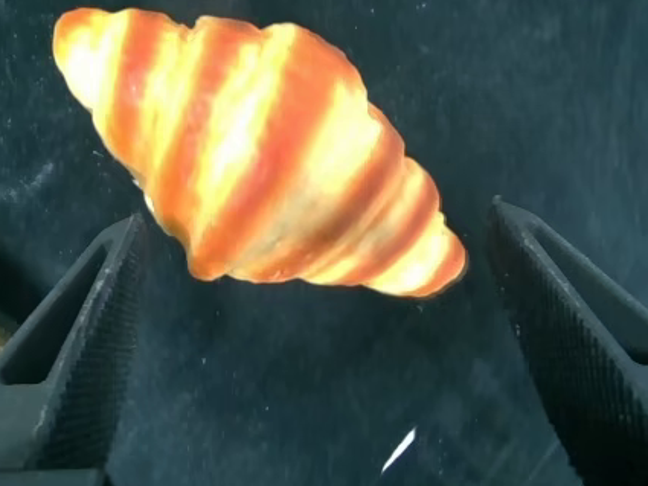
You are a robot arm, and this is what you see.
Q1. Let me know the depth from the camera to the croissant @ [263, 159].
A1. Approximately 12.9 centimetres.

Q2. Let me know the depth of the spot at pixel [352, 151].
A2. Approximately 14.2 centimetres.

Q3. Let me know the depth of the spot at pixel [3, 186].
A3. Approximately 13.9 centimetres.

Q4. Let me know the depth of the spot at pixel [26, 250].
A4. Approximately 14.1 centimetres.

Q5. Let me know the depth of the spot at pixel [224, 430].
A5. Approximately 16.9 centimetres.

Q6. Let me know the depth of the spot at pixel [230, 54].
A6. Approximately 13.2 centimetres.

